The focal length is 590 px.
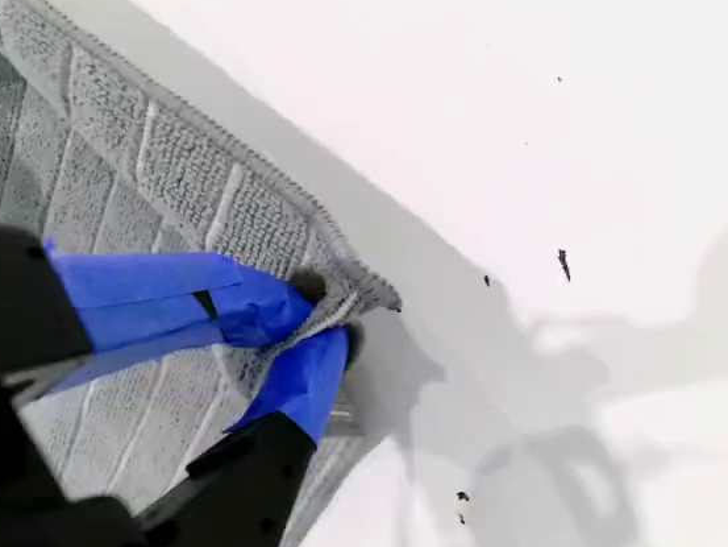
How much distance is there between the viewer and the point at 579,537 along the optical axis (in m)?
0.177

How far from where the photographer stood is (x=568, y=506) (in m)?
0.177

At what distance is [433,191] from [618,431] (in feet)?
0.282

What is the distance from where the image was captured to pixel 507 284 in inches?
6.75

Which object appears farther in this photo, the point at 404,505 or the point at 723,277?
the point at 404,505

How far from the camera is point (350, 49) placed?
17.9 cm

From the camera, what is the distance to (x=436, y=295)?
182mm

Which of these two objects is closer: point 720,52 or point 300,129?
point 720,52

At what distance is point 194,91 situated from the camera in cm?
21.1

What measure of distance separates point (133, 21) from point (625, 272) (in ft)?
0.618

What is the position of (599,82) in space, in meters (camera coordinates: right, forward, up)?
(0.060, 0.149, 0.049)

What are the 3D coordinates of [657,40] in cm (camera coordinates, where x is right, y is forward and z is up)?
(7.1, 14.2, 5.6)

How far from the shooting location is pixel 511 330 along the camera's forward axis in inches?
6.84

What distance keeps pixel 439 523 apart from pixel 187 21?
0.623 feet

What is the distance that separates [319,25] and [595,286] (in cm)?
11.3

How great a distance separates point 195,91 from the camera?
211mm
